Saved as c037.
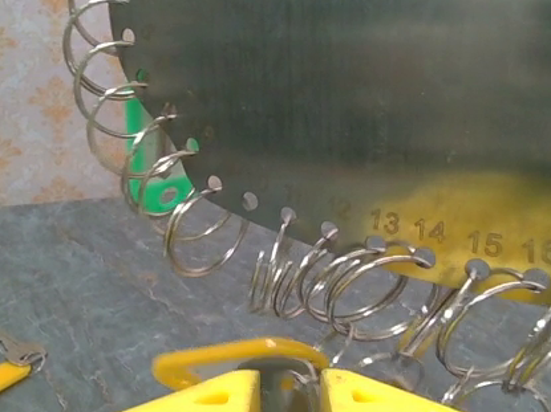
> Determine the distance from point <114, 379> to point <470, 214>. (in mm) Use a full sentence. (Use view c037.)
Measured point to point, point <114, 379> and point <470, 214> are 337 mm apart.
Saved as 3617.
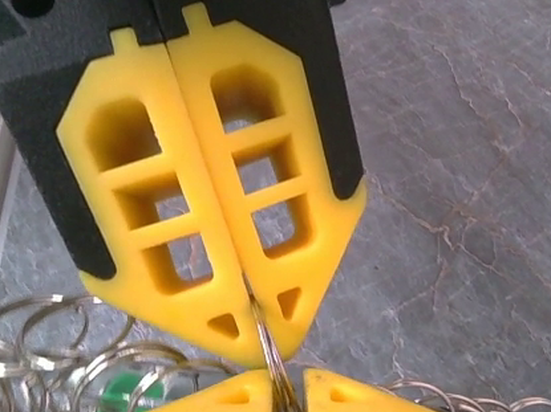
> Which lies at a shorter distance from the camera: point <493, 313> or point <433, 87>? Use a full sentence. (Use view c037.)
In the comparison between point <493, 313> and point <433, 87>, the closer to the camera is point <433, 87>.
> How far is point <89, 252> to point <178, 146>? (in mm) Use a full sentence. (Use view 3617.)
The Euclidean distance from point <89, 252> to point <178, 146> measures 23 mm.
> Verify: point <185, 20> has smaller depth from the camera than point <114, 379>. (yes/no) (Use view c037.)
yes
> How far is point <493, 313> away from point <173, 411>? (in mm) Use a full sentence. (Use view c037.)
The segment joining point <493, 313> and point <173, 411> has a length of 496 mm.
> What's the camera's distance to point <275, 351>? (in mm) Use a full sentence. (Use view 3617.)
The z-distance from the camera to point <275, 351> is 96 mm.
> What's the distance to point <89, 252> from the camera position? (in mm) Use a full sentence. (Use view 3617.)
The range from the camera to point <89, 252> is 87 mm.
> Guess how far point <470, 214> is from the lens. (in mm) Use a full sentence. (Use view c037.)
The z-distance from the camera to point <470, 214> is 90 mm.
